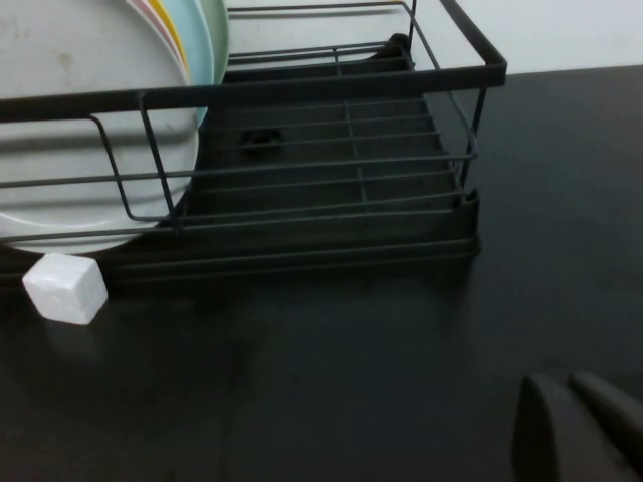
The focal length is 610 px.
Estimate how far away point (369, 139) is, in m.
0.520
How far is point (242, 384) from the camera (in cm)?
34.5
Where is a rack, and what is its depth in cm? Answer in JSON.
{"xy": [338, 175], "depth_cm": 48.2}
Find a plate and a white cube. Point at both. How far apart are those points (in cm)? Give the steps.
Plate: pixel (61, 45), depth ≈ 38.1 cm
White cube: pixel (65, 286), depth ≈ 36.6 cm
Gap in the image plane ≈ 14.9 cm
Depth gap = 38.1 − 36.6 = 1.5 cm
Distance = √(gap in the image plane² + depth gap²) = √(14.9² + 1.5²) = 15.0 cm
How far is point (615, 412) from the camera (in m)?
0.098
